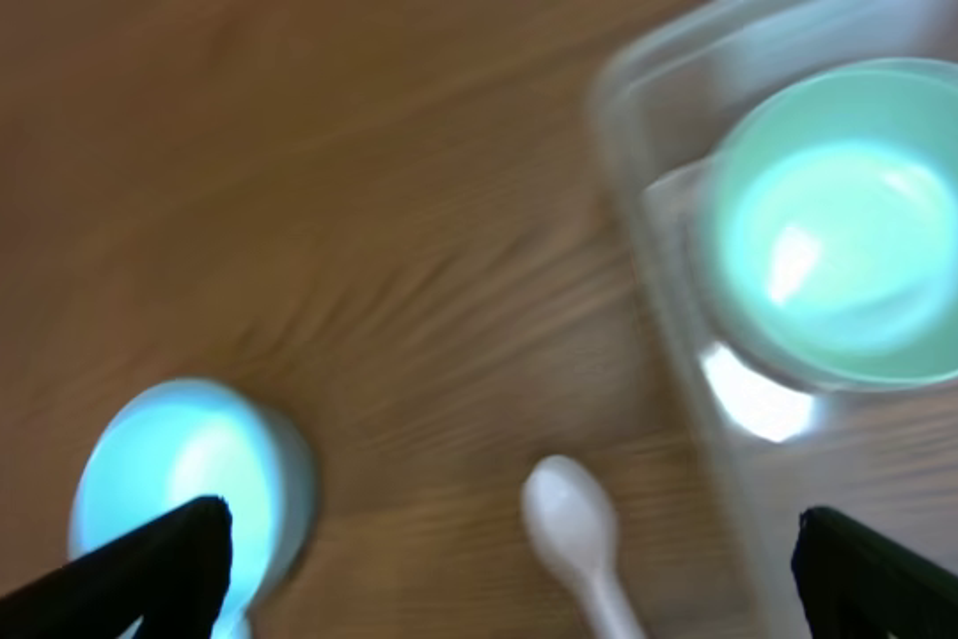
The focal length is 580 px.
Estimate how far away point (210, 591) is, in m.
0.089
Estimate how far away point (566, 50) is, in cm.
30.9
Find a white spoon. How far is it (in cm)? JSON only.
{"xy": [570, 515], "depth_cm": 26.7}
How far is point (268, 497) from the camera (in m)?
0.295
